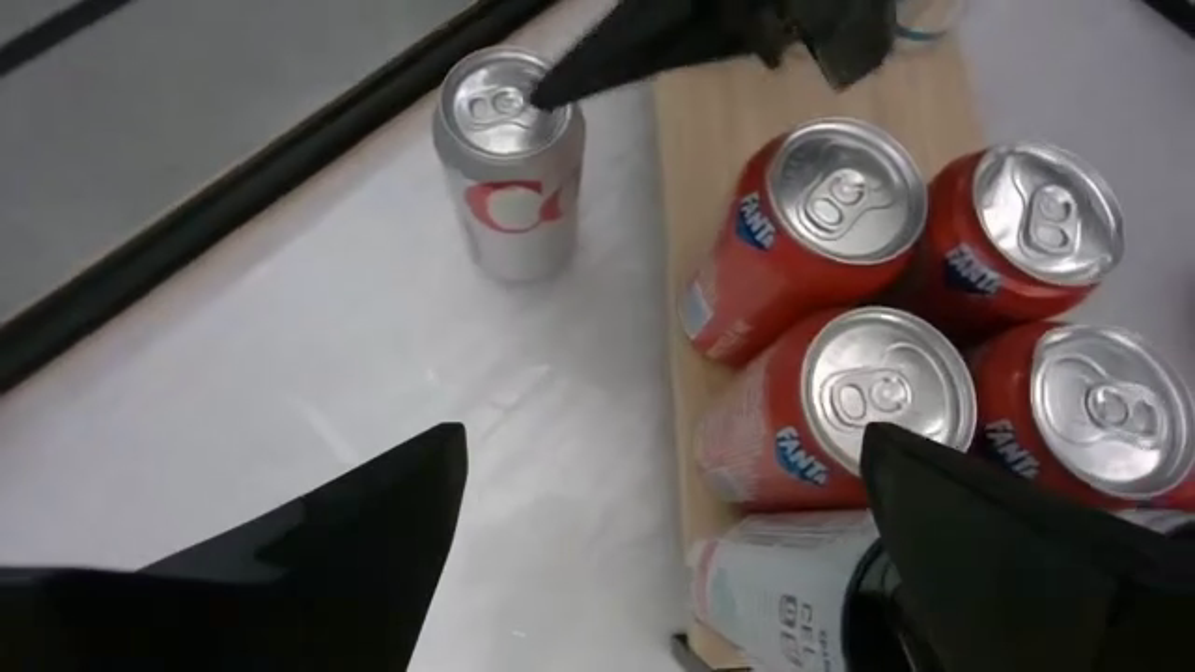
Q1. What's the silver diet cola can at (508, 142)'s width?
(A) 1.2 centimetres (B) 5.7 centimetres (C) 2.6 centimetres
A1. (B)

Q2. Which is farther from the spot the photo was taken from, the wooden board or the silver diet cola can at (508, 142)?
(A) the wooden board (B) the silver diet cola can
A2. (A)

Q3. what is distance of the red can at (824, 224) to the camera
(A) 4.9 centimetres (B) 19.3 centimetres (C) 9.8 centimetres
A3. (B)

